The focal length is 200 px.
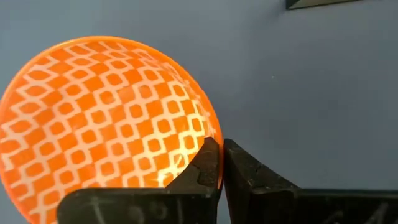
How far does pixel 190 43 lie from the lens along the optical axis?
18.6cm

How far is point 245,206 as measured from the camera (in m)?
0.062

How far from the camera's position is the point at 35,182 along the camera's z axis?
12.0 centimetres

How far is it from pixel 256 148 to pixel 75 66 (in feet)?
0.494

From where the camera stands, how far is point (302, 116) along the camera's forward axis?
0.577ft

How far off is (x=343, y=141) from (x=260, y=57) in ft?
0.345

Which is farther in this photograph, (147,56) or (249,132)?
(249,132)

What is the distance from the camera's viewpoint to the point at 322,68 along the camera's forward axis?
0.174 meters

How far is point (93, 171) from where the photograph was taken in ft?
0.452

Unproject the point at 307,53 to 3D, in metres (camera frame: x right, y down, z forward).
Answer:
(0.095, -0.052, 0.176)

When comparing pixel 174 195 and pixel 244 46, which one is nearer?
pixel 174 195

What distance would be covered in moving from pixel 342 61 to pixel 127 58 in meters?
0.175

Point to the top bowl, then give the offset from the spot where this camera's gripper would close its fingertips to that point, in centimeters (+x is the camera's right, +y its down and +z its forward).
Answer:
[106,124], offset (-7.6, -1.0, 3.2)

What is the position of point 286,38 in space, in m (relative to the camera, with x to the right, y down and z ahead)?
(0.077, -0.066, 0.178)

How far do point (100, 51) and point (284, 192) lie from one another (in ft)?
0.377

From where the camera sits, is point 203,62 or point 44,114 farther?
point 203,62

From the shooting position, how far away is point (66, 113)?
0.433 feet

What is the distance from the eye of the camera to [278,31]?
17.8 centimetres
